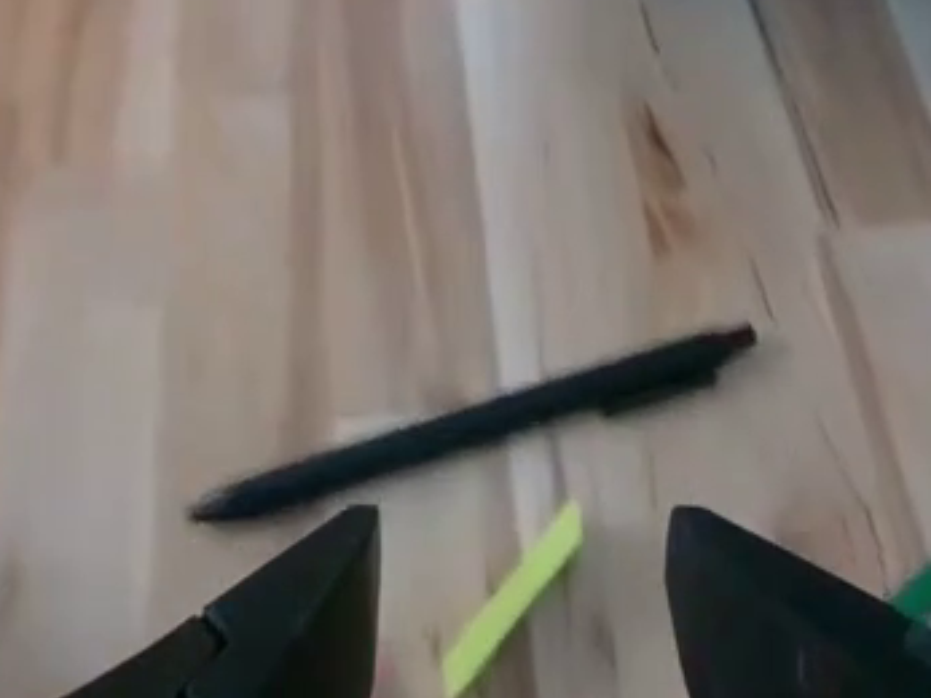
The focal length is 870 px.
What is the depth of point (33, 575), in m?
0.209
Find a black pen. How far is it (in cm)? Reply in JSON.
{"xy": [478, 420], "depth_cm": 21.3}
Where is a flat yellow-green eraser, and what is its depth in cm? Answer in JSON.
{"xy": [513, 597], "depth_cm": 18.5}
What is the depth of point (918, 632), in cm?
7.2
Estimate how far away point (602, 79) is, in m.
0.260
